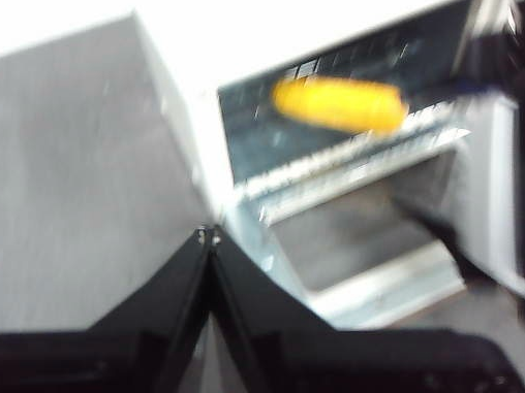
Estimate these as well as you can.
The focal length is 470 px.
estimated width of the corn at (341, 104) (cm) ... 4.9
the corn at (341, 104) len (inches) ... 5.1
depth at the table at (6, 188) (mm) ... 609
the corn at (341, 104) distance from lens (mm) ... 441
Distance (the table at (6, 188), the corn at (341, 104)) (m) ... 0.431
